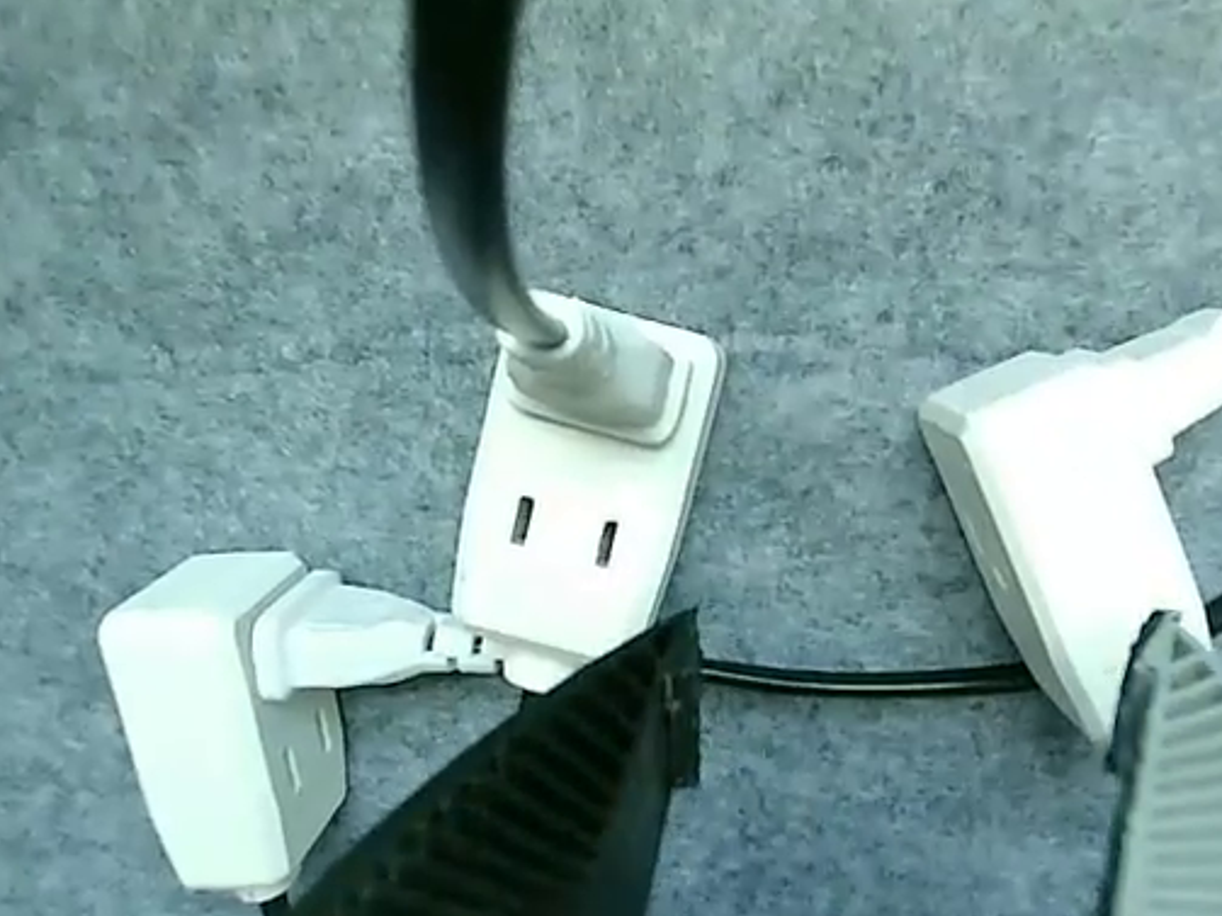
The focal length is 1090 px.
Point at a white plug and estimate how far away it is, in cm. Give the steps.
Position in the image: (598, 421)
Opposite edges: (472, 474), (684, 527)
Size in the image = sqrt((684 - 472)**2 + (527 - 474)**2) = 219 px
Actual size ~ 2.9 cm
Depth = focal length * actual size / size in the image = 1090 * 2.9 / 219 = 14.4 cm
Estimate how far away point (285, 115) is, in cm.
16.0
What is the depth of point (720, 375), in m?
0.157
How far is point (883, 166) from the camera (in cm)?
15.1
